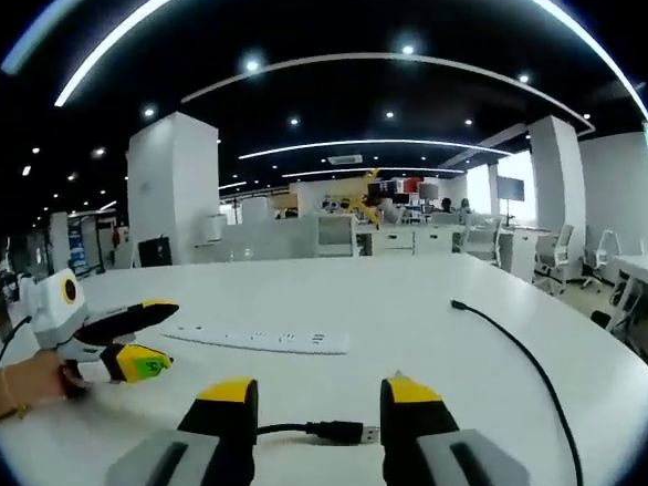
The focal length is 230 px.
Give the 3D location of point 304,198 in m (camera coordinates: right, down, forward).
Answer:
(-0.460, -1.071, 5.574)

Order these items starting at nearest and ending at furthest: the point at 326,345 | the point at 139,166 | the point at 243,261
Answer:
the point at 326,345 → the point at 243,261 → the point at 139,166

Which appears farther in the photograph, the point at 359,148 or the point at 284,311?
the point at 359,148

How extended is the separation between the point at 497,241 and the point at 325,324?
2.41 meters

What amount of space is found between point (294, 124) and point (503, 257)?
408.6 cm

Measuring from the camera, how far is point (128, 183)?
241.2 cm

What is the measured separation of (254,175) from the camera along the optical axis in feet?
17.66

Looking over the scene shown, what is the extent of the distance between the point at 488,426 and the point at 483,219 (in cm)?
236.1

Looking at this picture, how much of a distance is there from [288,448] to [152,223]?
3.20 metres

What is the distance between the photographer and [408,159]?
5692 mm

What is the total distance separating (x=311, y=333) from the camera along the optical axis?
1.010 ft

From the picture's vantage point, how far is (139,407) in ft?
0.44

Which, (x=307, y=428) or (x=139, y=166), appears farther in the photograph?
(x=139, y=166)

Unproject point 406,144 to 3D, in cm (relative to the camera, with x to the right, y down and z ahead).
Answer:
(195.9, -238.9, 501.6)

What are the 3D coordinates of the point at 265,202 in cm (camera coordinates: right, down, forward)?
(-58.5, -42.3, 230.8)

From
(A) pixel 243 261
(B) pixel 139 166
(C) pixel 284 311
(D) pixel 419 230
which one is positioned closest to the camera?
(C) pixel 284 311

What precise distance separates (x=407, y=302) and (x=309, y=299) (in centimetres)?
19.0

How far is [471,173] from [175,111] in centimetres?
690.2

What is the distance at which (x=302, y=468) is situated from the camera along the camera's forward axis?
0.339 ft

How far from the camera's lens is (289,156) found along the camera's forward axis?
17.333 ft

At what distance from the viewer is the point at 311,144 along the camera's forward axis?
4.81m

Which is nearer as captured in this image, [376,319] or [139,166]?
[376,319]

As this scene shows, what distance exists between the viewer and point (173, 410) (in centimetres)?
14.6
